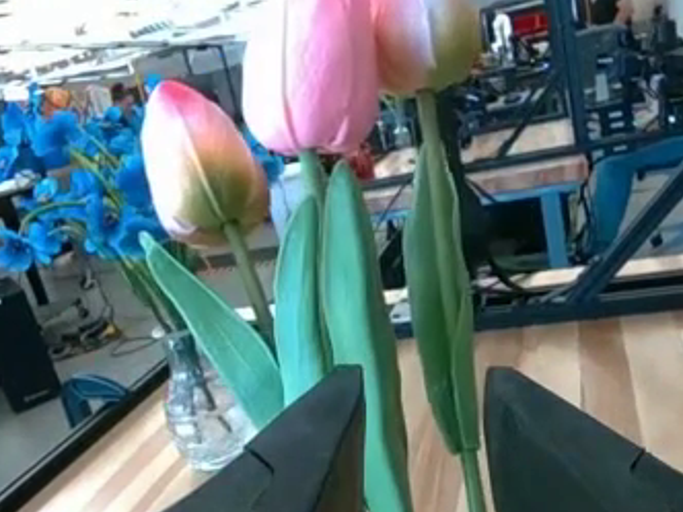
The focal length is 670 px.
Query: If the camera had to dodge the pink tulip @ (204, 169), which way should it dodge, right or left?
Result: Right.
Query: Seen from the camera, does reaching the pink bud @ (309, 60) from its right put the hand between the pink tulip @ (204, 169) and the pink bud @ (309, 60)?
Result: No.
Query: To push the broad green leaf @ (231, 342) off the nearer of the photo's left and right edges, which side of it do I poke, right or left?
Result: Right.
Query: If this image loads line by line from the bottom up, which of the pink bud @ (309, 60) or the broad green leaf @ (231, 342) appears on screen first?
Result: The broad green leaf.
